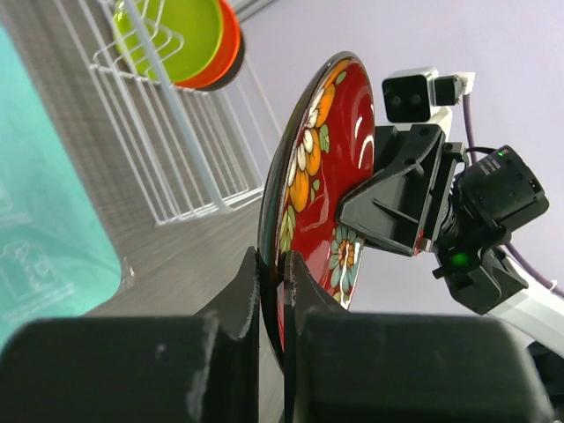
Operator: Out of the point at (274, 51) and the point at (472, 63), which one is the farther away?
Robot: the point at (274, 51)
Operator: If you measured straight from the point at (500, 310) to the point at (274, 51) with a ruler, what would you get? [cm] Round it.
Robot: approx. 66 cm
Operator: Along the viewing direction, how far away is the point at (48, 220)? [cm] Round it.
Robot: approx. 30 cm
